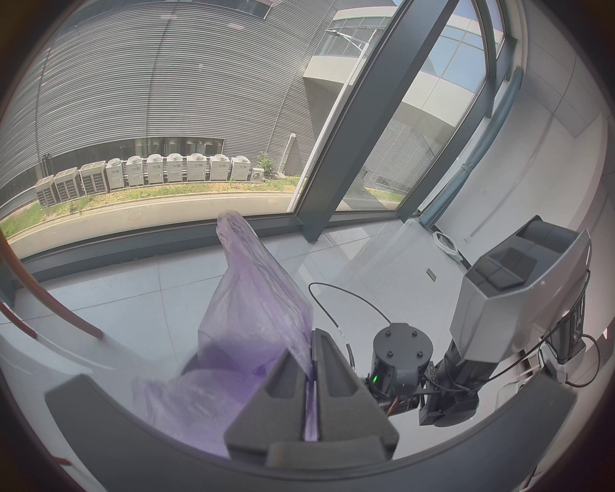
How much larger is the depth of point (293, 156) than that of point (177, 320)? Reply in plain English. Answer: Looks like 23.5cm.
Quick check: how far is point (453, 211) from point (274, 213)? Reply in plain English. Answer: Approximately 271.5cm.
What is the direct line distance between point (177, 320) and point (451, 209)? Reply in plain English. Answer: It's about 316.0cm.
depth check: point (451, 209) beyond point (274, 213)? Answer: Yes.
How much extra depth does point (453, 211) have over point (168, 218)? Reply in plain English. Answer: Roughly 152.5cm farther from the camera.
distance point (168, 218) and point (293, 156)
Reply in plain English. Answer: Approximately 52.7cm.
How far into the scene is point (400, 288), counting from the camera? Reply in plain English. Answer: 88.5cm.
